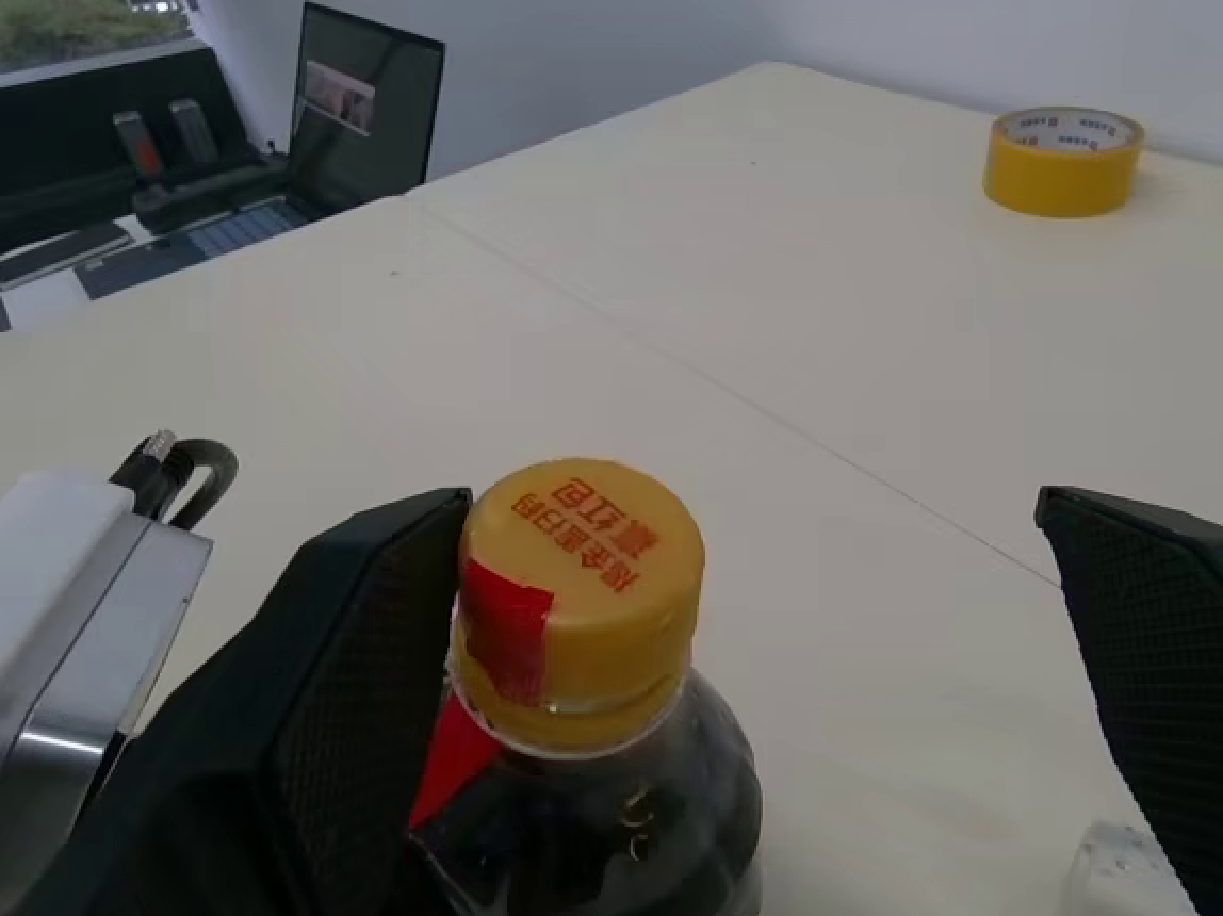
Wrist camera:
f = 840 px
Prompt: Looking at the yellow cap at (580, 552), how wide is it, in millimeters? No need to be exact.
Response: Around 25 mm

Prompt: Compute the depth of the bottle at (589, 812) in camera coordinates. Give it in millimeters. No need to be exact.
Response: Around 101 mm

Prompt: i need the depth for the laptop at (367, 88)
Give it in millimeters. No need to be exact.
Response: Around 902 mm

